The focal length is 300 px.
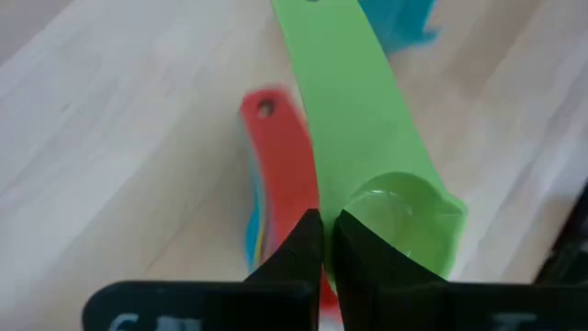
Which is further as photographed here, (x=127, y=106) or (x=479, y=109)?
(x=479, y=109)

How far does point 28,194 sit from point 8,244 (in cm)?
3.1

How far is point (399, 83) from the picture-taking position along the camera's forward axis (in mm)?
264

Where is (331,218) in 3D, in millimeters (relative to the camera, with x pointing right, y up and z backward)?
(11, -16, -97)

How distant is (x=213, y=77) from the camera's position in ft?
0.701

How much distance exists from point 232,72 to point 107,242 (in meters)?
0.144

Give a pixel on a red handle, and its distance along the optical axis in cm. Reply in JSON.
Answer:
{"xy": [276, 138], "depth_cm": 16.3}

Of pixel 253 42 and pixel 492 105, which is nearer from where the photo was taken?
pixel 253 42

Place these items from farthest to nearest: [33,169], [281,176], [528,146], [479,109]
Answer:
[528,146]
[479,109]
[33,169]
[281,176]

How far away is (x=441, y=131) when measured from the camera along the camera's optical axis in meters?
0.280

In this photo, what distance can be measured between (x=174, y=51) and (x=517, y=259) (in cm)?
38.6

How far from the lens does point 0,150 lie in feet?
0.574

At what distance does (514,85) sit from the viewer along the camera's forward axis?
0.309 meters

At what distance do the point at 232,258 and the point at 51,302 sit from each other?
0.113 meters

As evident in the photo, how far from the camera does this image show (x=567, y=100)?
1.102ft

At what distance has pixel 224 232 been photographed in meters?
0.217

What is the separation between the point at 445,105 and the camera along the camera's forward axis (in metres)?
0.280

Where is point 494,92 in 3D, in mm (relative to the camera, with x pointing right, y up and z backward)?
(202, 78, -300)
